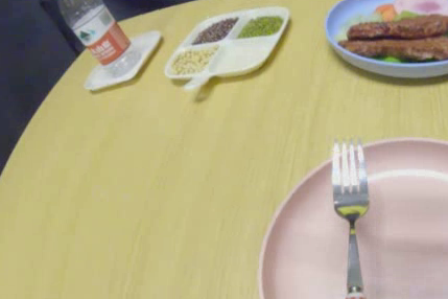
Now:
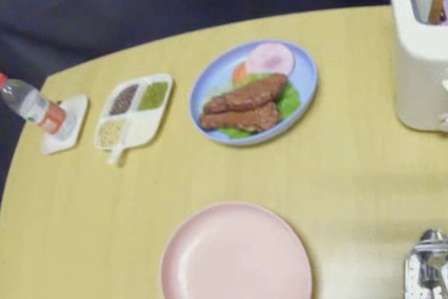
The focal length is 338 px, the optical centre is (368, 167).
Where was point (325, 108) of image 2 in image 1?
out of view
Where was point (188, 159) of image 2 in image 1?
[316, 92]
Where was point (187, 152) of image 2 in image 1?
[314, 84]
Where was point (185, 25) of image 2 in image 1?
out of view
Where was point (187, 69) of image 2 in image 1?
[307, 8]
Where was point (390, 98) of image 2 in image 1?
out of view
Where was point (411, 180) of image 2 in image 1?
out of view
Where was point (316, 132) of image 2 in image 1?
out of view
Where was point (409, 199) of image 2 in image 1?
out of view
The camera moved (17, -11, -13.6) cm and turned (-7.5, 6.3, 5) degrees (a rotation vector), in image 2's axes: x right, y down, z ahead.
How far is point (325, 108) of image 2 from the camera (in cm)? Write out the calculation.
Same point in image 1: out of view, so can't triangulate
Depth: about 48.7 cm
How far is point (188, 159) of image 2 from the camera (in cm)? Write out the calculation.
Same point in image 1: (316, 92)
Lens distortion: too large to triangulate
Depth: about 45.3 cm
